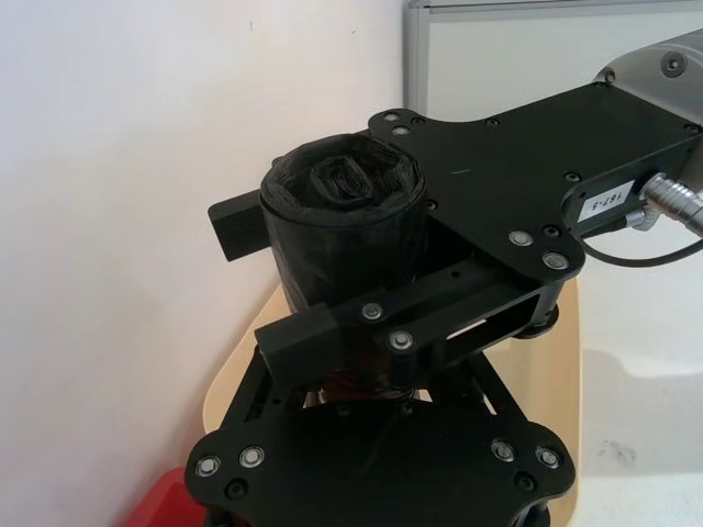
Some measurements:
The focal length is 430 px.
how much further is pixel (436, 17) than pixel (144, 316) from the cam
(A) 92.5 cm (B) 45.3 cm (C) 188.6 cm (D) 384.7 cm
(B) 45.3 cm
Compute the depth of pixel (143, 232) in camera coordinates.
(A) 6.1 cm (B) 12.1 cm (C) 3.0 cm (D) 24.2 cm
(D) 24.2 cm
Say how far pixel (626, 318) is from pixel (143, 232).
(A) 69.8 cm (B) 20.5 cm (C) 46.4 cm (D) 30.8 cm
(C) 46.4 cm
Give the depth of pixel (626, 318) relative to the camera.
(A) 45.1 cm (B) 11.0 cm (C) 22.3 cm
(A) 45.1 cm
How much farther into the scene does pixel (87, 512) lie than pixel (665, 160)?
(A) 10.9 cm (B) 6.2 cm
(A) 10.9 cm
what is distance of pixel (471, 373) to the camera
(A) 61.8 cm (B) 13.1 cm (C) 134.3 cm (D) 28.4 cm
(B) 13.1 cm
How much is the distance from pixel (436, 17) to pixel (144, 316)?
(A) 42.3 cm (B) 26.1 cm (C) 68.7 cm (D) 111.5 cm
(C) 68.7 cm
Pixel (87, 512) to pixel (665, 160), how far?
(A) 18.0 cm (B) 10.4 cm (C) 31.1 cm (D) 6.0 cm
(C) 31.1 cm
